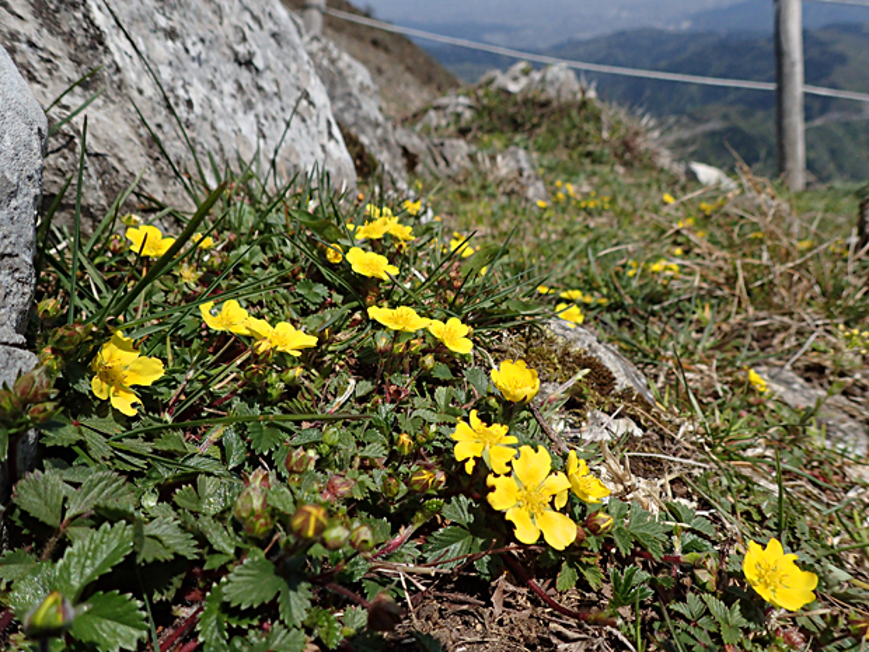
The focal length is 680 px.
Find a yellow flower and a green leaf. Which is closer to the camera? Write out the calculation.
Yellow flower: at (533, 499), depth ≈ 15.5 cm
Green leaf: at (93, 558), depth ≈ 13.1 cm
Depths: 13.1 < 15.5
Closer: green leaf
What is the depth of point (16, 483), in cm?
14.0
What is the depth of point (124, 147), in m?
0.23
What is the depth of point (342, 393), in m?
0.18
